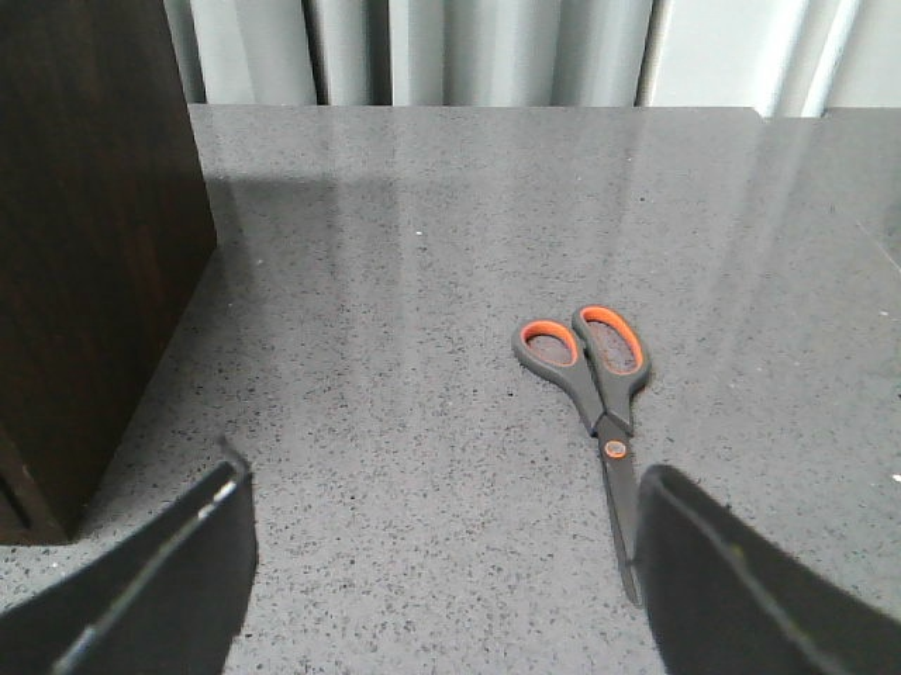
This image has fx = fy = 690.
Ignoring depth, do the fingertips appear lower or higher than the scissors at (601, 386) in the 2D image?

lower

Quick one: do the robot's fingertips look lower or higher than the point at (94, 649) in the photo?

higher

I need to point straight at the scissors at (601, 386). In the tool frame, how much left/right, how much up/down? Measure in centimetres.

right 8.5; down 9.9

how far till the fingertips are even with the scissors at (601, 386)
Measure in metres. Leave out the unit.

0.251

